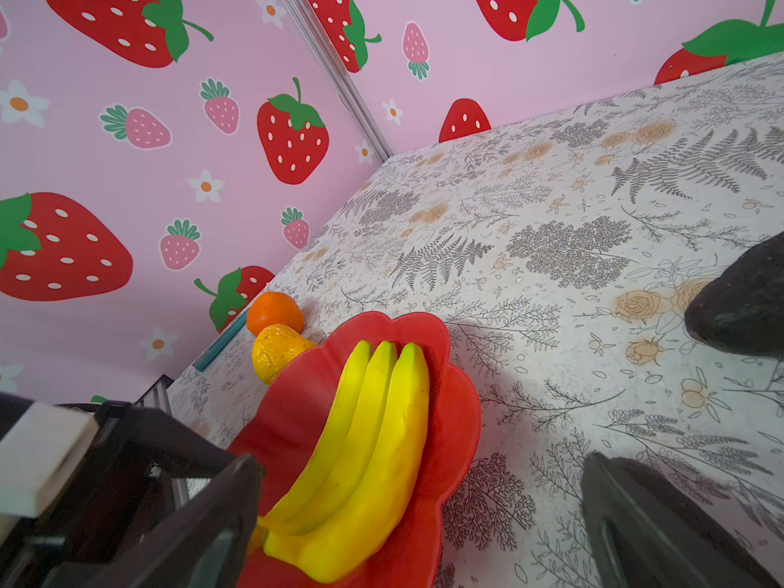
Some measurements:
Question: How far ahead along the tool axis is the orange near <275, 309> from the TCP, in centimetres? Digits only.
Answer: 34.0

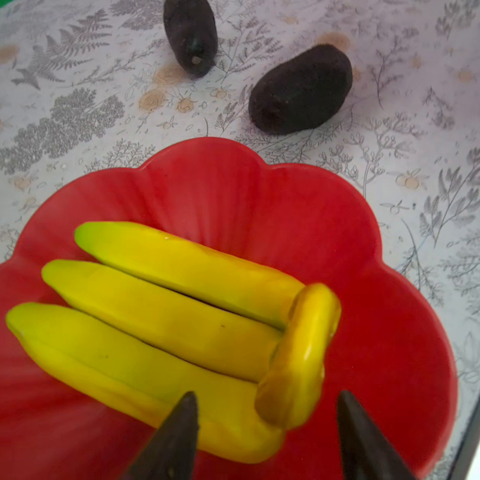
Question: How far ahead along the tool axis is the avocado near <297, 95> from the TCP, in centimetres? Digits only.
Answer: 18.0

